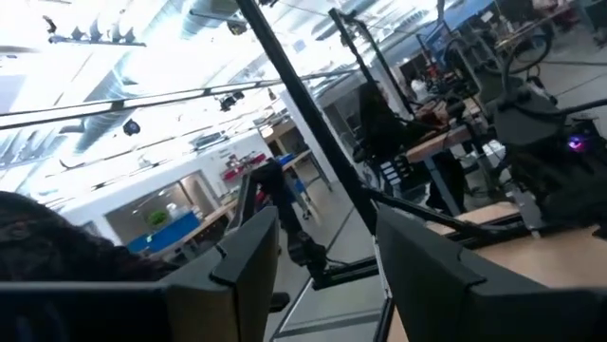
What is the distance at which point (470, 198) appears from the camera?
2.57m

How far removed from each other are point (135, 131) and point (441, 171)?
4.78m

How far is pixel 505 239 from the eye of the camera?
0.66 metres

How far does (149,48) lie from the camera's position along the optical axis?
124.60 inches

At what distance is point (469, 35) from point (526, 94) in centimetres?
25.2

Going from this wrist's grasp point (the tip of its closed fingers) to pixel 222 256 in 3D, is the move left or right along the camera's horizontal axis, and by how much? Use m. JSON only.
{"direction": "left", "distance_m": 0.028}

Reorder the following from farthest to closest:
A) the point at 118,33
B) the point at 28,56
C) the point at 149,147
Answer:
1. the point at 149,147
2. the point at 118,33
3. the point at 28,56

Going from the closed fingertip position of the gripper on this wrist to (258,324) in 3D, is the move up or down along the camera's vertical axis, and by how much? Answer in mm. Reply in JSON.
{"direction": "down", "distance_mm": 21}

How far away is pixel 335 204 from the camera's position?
5.19 m

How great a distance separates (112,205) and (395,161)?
4.53 m

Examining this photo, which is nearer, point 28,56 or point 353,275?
point 353,275

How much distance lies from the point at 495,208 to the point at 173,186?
5.11 m

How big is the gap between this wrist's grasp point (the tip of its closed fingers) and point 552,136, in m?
0.33

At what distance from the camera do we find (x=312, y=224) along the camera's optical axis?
4.88 m

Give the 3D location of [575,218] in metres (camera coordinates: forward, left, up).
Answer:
(0.310, -0.278, -0.051)

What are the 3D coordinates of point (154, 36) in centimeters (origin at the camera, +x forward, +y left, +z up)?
(305.8, 148.2, 132.2)

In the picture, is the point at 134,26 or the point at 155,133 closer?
the point at 134,26

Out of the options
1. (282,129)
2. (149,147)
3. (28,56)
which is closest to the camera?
(28,56)

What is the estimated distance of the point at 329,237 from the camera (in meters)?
3.86

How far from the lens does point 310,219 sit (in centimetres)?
515.3

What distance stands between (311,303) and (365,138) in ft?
5.13

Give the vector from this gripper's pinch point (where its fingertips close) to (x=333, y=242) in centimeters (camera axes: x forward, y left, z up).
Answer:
(357.4, -36.4, -86.5)

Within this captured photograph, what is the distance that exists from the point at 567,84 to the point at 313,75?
3.56 m

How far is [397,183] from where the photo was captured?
2117mm

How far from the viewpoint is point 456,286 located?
2.44 inches

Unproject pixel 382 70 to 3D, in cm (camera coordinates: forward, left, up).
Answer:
(296.7, -77.9, 94.6)
